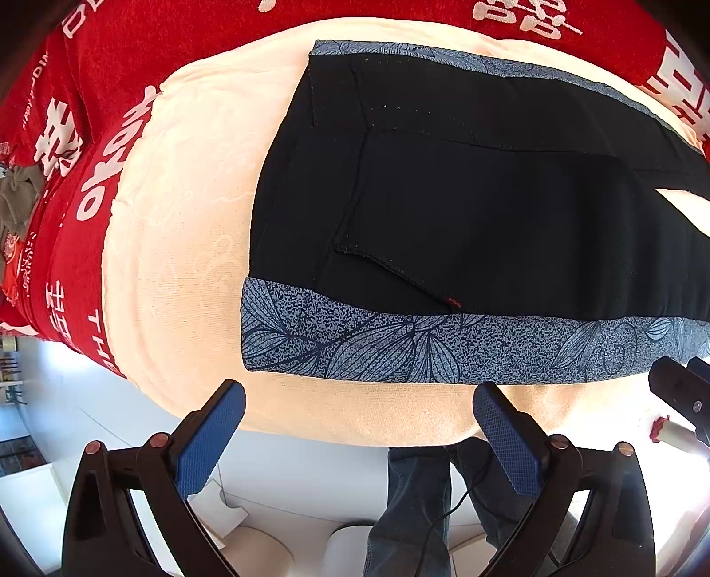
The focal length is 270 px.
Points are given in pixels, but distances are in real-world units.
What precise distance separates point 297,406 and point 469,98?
1.021ft

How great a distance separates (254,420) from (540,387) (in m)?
0.233

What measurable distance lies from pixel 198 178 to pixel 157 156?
0.329 ft

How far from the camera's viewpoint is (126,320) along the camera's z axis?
8.57 inches

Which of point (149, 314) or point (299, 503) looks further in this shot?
point (299, 503)

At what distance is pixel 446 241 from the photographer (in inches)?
7.09

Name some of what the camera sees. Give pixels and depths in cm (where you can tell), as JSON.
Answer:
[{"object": "cream plush blanket", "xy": [178, 222], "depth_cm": 21.4}, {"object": "blue-grey leaf-print side band", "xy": [422, 351]}, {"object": "small red stitch", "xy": [454, 303], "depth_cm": 16.4}]

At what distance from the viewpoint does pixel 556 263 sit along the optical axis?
168 mm

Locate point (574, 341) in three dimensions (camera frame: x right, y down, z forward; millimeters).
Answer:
(151, 28, 146)

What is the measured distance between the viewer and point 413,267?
175 mm

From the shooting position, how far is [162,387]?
0.208m

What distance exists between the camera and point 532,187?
0.178 meters

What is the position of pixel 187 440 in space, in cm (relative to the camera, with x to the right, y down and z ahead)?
(-5.2, 4.2, 6.5)

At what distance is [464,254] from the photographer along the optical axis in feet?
0.582

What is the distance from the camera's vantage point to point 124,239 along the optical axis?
0.226 meters

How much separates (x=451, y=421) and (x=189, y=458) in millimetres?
175

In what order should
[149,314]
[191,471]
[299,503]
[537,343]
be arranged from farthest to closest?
[299,503]
[149,314]
[537,343]
[191,471]

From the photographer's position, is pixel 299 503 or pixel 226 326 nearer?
pixel 226 326
